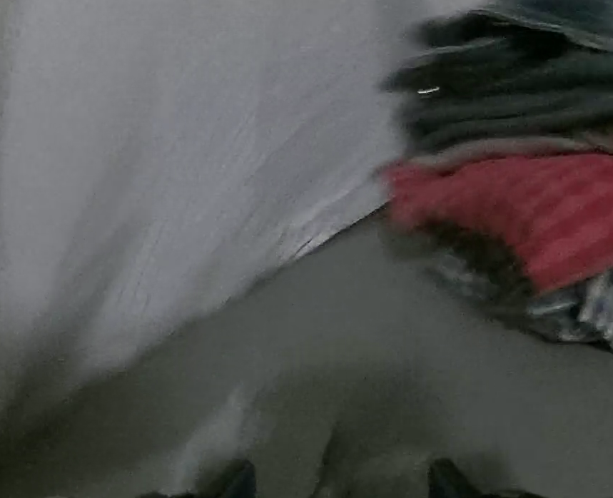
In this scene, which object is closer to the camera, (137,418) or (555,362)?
(555,362)

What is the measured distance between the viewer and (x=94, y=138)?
1.197ft

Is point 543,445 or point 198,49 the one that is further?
point 198,49

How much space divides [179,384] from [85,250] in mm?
140

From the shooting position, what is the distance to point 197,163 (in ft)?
1.31

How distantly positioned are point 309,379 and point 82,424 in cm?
21.3

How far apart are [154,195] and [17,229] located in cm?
11.3

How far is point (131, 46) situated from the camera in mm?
344

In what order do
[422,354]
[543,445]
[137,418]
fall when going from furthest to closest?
[137,418], [422,354], [543,445]

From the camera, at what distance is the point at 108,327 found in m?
0.44

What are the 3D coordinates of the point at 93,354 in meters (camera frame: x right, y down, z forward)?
(-0.189, 0.087, 0.437)

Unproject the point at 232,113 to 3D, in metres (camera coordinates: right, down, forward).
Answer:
(-0.056, -0.104, 0.390)

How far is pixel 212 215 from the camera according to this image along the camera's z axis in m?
0.42

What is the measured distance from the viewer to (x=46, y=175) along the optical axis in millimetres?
362

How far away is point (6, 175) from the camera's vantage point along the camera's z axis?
347 millimetres

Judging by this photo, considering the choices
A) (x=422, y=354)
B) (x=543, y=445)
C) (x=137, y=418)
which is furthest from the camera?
(x=137, y=418)

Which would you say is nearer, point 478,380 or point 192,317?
point 478,380

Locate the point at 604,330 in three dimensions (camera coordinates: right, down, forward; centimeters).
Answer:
(11.5, 2.8, 18.1)

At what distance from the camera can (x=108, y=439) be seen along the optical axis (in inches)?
13.27

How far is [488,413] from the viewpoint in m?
0.19

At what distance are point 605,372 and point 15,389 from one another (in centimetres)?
45.2

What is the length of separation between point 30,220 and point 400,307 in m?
0.28

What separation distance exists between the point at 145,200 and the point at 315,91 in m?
0.15
